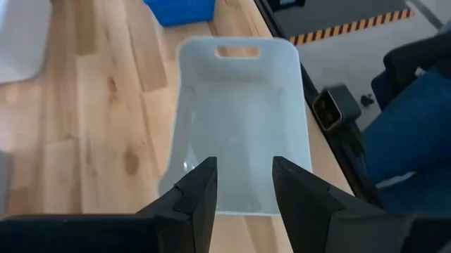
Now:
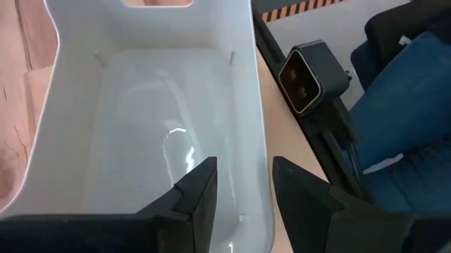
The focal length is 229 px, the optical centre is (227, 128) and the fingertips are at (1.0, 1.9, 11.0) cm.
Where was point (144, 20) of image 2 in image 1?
[225, 65]
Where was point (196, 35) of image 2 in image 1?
[257, 73]
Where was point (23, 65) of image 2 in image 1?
[139, 89]
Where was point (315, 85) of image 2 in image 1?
[338, 112]
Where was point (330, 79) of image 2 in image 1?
[348, 109]
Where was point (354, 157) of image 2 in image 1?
[364, 163]
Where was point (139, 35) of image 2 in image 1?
[219, 72]
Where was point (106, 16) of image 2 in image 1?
[203, 61]
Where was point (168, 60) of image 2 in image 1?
[235, 89]
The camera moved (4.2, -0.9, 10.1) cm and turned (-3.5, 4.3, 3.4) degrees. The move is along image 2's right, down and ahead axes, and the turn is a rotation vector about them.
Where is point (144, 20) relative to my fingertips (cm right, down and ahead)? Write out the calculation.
Same point in image 1: (225, 65)
Lens distortion: small
Corrected for the turn = (225, 65) rotated by (3.5, -4.3, -3.4) degrees = (203, 50)
Parallax in x = 203 - 144 = 59 px
Pixels from centre = 203 - 227 = -24 px
Depth = (focal length * move right - pixels from centre * move ahead) / parallax = (229 * 4.2 - (-24) * 10.1) / 59 = (961.8 - (-242.4)) / 59 = 1204.2 / 59 = 20.4 cm
Right of the camera = (x - centre x) * depth / focal length = (144 - 227) * 20.4 / 229 = -7.4 cm
Down from the camera = (y - centre y) * depth / focal length = (20 - 128) * 20.4 / 229 = -9.6 cm
From the fingertips = (right, down, depth) - fingertips = (-7.4, -9.6, 20.4) - (1.0, 1.9, 11.0) = (-8.4, -11.5, 9.4) cm
Would the fingertips close on that exact spot? no
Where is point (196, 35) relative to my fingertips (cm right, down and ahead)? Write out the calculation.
Same point in image 1: (257, 73)
Lens distortion: small
Corrected for the turn = (257, 73) rotated by (3.5, -4.3, -3.4) degrees = (236, 57)
Parallax in x = 236 - 196 = 40 px
Pixels from centre = 236 - 227 = 9 px
Depth = (focal length * move right - pixels from centre * move ahead) / parallax = (229 * 4.2 - 9 * 10.1) / 40 = (961.8 - 90.9) / 40 = 870.9 / 40 = 21.8 cm
Right of the camera = (x - centre x) * depth / focal length = (196 - 227) * 21.8 / 229 = -3.0 cm
Down from the camera = (y - centre y) * depth / focal length = (35 - 128) * 21.8 / 229 = -8.9 cm
From the fingertips = (right, down, depth) - fingertips = (-3.0, -8.9, 21.8) - (1.0, 1.9, 11.0) = (-4.0, -10.8, 10.8) cm
Would the fingertips close on that exact spot? no
